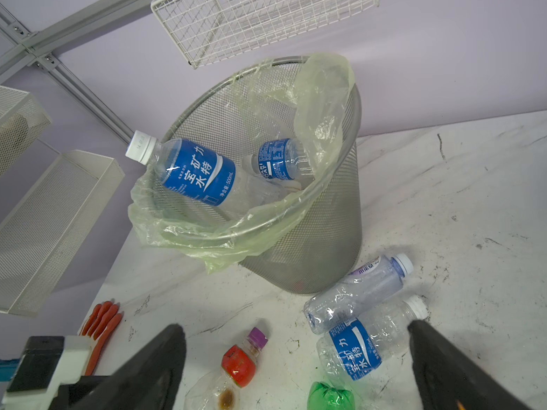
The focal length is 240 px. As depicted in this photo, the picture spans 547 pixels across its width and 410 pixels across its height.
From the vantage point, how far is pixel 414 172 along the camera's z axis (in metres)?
0.465

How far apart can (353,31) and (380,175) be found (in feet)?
0.871

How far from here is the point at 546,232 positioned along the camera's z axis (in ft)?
1.072

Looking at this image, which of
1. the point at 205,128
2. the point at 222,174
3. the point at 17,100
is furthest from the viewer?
the point at 17,100

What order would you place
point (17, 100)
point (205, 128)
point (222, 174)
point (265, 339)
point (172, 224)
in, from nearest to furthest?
1. point (172, 224)
2. point (222, 174)
3. point (205, 128)
4. point (265, 339)
5. point (17, 100)

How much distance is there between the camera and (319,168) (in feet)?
0.759

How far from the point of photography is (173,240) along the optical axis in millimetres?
213

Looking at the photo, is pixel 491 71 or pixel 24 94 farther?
pixel 24 94

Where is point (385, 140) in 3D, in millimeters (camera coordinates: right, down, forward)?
(267, -145, 536)

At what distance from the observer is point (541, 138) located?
39.4 centimetres

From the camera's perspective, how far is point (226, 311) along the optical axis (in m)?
0.481

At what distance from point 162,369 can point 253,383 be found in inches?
15.01

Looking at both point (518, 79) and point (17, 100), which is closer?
point (518, 79)

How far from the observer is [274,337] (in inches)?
16.47

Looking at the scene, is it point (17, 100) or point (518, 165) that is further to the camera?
point (17, 100)

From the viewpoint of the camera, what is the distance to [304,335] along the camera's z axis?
15.75 inches

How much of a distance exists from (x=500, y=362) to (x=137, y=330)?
64.7cm

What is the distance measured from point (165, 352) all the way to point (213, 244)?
116mm

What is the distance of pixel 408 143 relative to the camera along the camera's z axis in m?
0.504

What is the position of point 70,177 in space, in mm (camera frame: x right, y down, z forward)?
(-497, -64, 630)

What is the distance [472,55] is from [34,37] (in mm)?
896

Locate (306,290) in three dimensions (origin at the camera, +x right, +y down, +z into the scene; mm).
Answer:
(57, 135, 398)

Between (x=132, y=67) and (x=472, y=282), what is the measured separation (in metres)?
0.802
